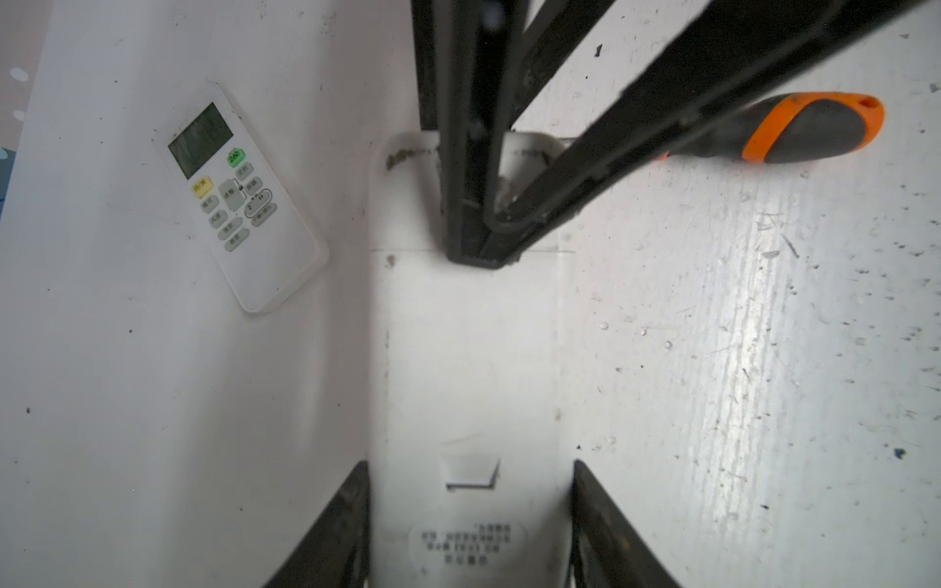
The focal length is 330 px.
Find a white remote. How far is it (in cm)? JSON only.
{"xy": [269, 252], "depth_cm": 18.2}
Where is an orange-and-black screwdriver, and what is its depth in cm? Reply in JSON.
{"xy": [805, 125], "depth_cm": 13.1}
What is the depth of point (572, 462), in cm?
8.4
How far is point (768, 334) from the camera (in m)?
0.15
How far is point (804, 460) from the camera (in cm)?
14.2
